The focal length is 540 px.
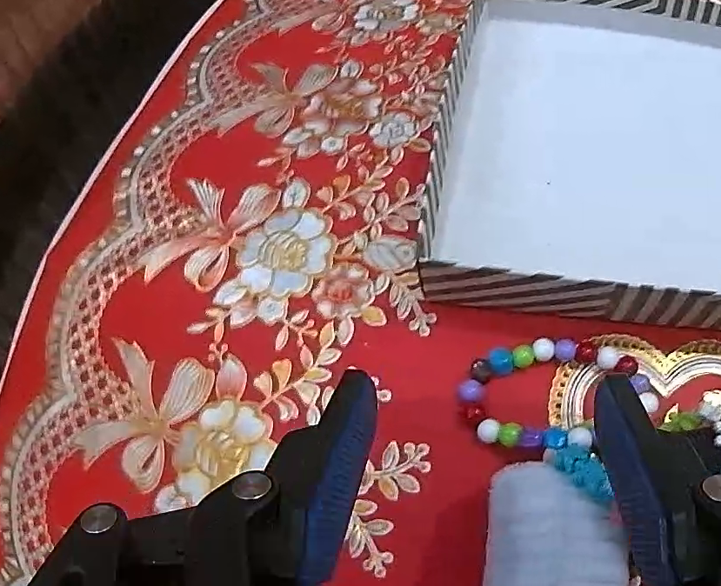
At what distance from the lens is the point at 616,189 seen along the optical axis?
0.244m

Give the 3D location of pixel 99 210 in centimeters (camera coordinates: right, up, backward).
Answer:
(-17.1, 4.9, -31.4)

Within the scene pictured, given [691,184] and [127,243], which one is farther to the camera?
[127,243]

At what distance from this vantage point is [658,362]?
0.666ft

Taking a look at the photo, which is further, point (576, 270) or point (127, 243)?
point (127, 243)

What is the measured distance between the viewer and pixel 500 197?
0.254 meters

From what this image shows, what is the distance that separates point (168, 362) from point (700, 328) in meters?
0.251

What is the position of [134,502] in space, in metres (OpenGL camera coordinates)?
(-0.111, -0.097, -0.224)

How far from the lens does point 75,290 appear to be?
28.8 centimetres

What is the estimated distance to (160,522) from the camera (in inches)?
3.32

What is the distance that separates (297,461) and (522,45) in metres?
0.305

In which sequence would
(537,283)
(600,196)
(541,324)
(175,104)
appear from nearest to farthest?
(537,283) → (541,324) → (600,196) → (175,104)

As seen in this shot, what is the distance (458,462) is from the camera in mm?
204

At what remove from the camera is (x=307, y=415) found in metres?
0.227

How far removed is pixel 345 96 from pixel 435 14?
0.101 metres

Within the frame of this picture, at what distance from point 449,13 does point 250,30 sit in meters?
0.153

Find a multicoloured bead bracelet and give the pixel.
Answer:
(530,355)

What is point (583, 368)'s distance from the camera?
21.0cm
